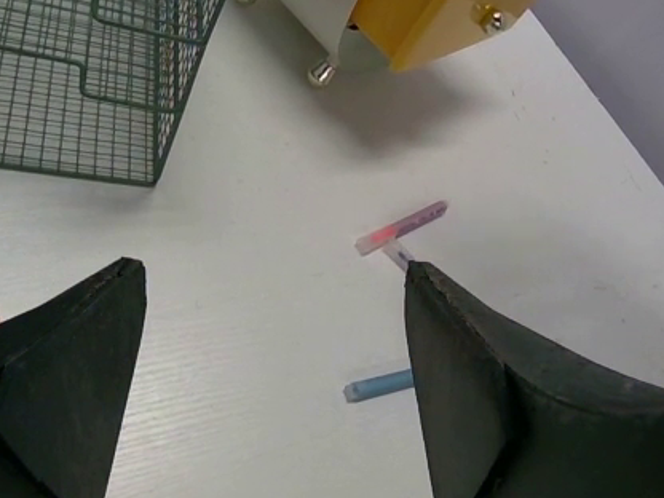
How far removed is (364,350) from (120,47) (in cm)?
33.3

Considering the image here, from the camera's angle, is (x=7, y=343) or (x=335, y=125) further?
(x=335, y=125)

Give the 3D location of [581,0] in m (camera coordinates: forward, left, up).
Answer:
(0.921, -0.370, 0.368)

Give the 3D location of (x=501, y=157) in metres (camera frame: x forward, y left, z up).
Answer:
(0.692, -0.185, 0.101)

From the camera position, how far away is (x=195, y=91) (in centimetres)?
54.3

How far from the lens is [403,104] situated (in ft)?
2.18

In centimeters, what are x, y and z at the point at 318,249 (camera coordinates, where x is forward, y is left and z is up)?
(51.4, 1.2, 0.0)

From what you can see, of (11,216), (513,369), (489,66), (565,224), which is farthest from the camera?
(489,66)

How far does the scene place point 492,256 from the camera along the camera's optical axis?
60.2 centimetres

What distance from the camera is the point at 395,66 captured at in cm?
51.1

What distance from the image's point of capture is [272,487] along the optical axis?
0.40 metres

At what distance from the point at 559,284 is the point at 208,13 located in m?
0.43

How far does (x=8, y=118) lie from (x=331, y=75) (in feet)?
0.97

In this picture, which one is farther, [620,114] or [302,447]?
[620,114]

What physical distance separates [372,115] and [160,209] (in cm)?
26.0

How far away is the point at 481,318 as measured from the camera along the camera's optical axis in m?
0.11

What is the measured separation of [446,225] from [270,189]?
176 millimetres

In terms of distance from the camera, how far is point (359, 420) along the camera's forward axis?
1.487 feet

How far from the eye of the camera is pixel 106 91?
1.638ft

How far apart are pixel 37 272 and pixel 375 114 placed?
1.206ft

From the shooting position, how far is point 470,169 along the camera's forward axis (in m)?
0.66

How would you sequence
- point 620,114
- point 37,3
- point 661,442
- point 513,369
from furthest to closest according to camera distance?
point 620,114, point 37,3, point 513,369, point 661,442

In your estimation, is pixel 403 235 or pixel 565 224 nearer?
pixel 403 235
